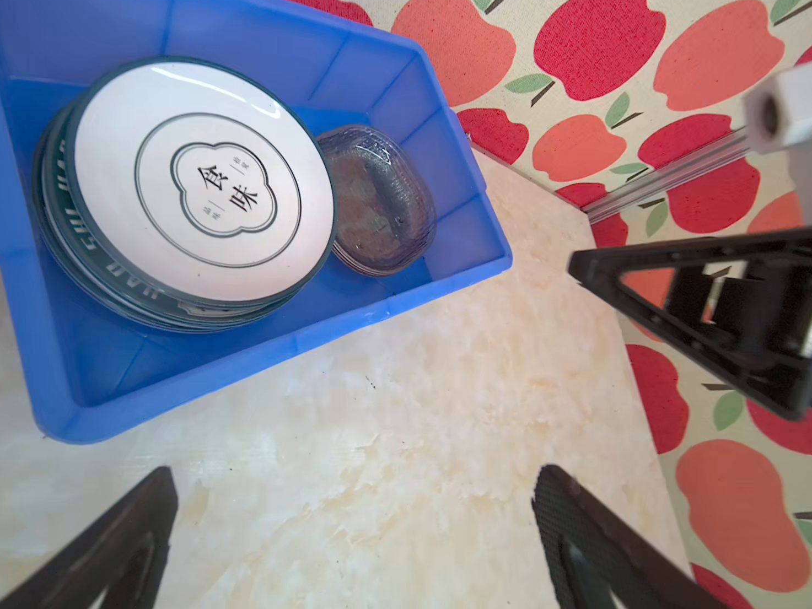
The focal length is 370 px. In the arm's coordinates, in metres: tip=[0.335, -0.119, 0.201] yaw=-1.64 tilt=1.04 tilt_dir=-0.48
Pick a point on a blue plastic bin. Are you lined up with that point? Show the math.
Blue plastic bin: pixel (58, 13)
Going straight down, the gripper lands at: (186, 473)
Gap right in the image ≈ -0.127 m
Gap up in the image ≈ 0.232 m
Image right, in the arm's axes = (cos(yaw), sin(yaw)) = (cos(-1.64), sin(-1.64)) = (-0.069, -0.998)
Image up, in the arm's axes = (-sin(yaw), cos(yaw)) = (0.998, -0.069)
Move = gap right * image right + gap up * image up = -0.127 * (-0.069, -0.998) + 0.232 * (0.998, -0.069) = (0.240, 0.111) m
Target = tip + move = (0.335, -0.119) + (0.240, 0.111) = (0.575, -0.008) m
Length of the move = sqrt(0.240^2 + 0.111^2) = 0.264 m
Lined up (within 0.02 m)? 0.264 >= 0.02, so no
